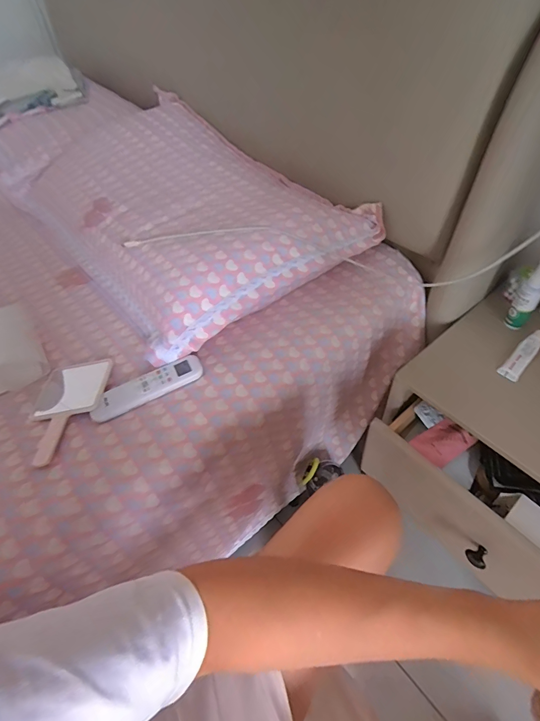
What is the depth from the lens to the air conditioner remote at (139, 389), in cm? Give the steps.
Opposite edges: (90, 414), (200, 362)
Physical size across the view ≈ 16.2 cm
Size in pixels = √((200 - 90)² + (414 - 362)²) = 122 px
Focal length ≈ 380 px
Depth = focal length × physical size / size in pixels = 380 × 16.2 / 122 = 50.5 cm
